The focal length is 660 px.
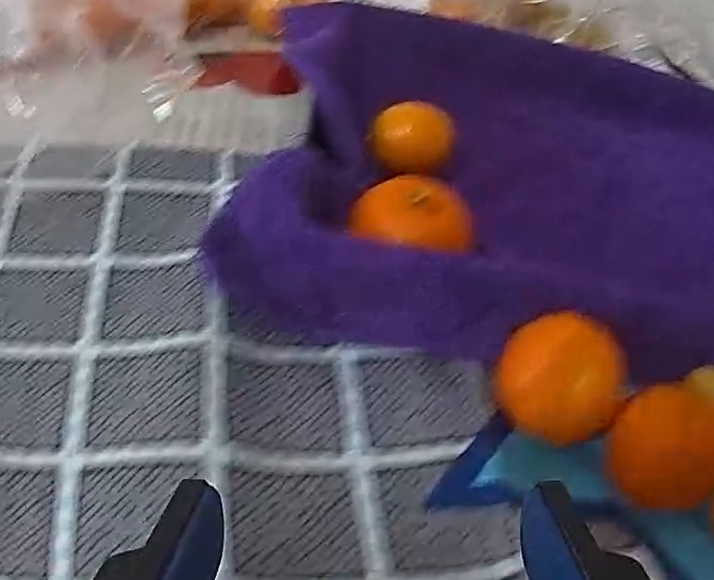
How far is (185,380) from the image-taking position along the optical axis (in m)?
0.187

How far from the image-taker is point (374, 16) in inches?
12.97

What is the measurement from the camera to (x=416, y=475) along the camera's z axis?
7.09 inches

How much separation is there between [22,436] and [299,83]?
9.23 inches

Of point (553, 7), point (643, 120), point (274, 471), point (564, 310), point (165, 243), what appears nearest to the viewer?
point (274, 471)

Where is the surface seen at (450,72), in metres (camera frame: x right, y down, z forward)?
(0.049, -0.116, 0.335)

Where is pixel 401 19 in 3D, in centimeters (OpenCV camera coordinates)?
(2.3, -14.6, 33.2)

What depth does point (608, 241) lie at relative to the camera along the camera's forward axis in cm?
26.5

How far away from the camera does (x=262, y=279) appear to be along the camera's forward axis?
20.4 centimetres

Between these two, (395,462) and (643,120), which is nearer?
(395,462)

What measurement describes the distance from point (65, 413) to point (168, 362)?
35 mm

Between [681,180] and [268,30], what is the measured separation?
250 millimetres

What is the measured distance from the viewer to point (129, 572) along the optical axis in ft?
0.269

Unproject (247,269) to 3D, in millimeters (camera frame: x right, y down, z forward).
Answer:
(-35, -6, 205)

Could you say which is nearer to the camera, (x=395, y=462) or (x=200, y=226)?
(x=395, y=462)

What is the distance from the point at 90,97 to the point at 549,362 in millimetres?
216

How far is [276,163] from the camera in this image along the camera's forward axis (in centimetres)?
21.5

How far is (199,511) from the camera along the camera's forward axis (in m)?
0.100

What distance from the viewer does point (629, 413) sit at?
0.591 ft

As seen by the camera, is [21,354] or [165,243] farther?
[165,243]

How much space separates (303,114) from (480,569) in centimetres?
22.9

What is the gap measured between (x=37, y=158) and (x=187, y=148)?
2.52 inches

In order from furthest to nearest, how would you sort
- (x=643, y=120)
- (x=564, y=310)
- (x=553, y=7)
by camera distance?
(x=553, y=7)
(x=643, y=120)
(x=564, y=310)
